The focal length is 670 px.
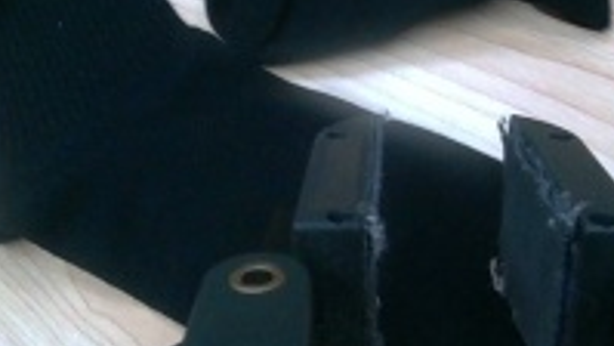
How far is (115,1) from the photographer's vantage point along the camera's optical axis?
0.246m

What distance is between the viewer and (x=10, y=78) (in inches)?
9.39

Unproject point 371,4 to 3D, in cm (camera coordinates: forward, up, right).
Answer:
(21.5, 5.5, 2.1)

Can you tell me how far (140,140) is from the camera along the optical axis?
0.704ft

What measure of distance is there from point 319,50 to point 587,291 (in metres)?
0.158

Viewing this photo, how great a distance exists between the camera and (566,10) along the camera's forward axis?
0.208m

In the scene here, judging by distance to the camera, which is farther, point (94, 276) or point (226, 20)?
point (226, 20)

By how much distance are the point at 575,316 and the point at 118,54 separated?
19.3 centimetres

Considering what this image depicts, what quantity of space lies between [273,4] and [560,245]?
16.5cm

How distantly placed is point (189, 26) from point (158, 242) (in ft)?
0.268

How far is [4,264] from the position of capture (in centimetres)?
20.7

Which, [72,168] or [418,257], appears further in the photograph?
[72,168]

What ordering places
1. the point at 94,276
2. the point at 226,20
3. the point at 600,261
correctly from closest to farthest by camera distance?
the point at 600,261, the point at 94,276, the point at 226,20

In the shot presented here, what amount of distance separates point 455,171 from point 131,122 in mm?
104

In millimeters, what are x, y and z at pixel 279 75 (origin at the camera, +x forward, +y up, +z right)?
(222, 32, -9)

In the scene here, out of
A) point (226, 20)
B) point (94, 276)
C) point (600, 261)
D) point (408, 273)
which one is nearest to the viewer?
point (600, 261)

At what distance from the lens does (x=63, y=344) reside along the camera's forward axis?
7.52 inches

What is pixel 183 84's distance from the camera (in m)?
0.222

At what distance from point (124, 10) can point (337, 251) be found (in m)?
0.192

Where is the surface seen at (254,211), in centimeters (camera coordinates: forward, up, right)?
(19.6, -1.1, -1.4)

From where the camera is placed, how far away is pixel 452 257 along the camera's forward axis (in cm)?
17.2

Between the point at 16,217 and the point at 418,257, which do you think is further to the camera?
the point at 16,217

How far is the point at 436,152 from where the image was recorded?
0.622ft
